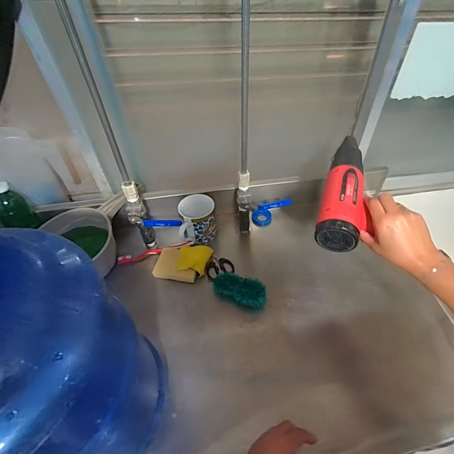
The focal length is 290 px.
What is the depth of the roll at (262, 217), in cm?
83.6
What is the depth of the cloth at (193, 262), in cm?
70.7
